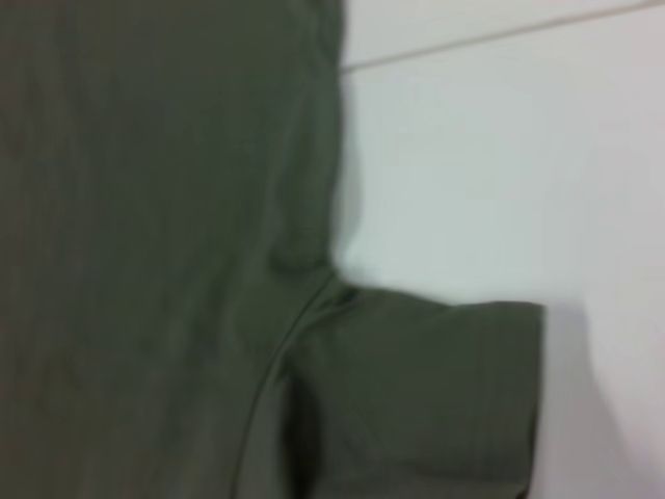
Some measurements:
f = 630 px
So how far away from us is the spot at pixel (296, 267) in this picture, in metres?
Somewhere near 0.292 metres.

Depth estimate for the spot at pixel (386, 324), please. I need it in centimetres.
26.3 centimetres, roughly.

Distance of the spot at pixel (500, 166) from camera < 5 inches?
No.

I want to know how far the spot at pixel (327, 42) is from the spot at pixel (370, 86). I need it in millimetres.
Around 44 millimetres.

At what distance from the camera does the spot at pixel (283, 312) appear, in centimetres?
Around 27.9 centimetres.

